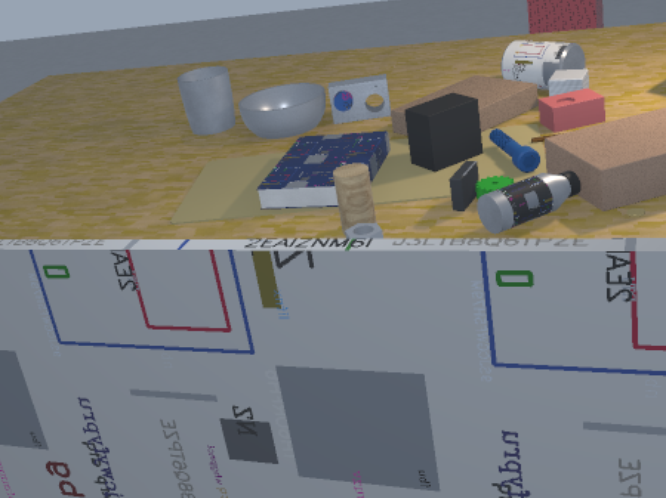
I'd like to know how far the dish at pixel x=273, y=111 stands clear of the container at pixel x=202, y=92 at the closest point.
3 centimeters
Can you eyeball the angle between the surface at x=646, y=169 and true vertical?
0°
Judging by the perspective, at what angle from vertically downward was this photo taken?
65°
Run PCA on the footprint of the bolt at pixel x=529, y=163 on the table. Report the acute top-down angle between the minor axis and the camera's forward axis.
78°
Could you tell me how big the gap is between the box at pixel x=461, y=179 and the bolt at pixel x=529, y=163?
7 centimeters
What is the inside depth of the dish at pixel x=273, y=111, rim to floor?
5 centimeters
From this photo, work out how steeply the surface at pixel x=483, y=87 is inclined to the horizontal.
0°
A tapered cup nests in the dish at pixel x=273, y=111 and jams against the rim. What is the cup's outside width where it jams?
13 centimeters
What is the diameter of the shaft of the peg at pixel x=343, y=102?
3 centimeters
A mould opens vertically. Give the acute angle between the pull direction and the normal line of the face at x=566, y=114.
89°
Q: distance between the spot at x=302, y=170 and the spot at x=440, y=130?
19 centimeters
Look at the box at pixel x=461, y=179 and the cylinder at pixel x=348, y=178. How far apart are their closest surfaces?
9 centimeters
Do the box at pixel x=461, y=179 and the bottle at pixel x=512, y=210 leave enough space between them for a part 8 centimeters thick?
Nope
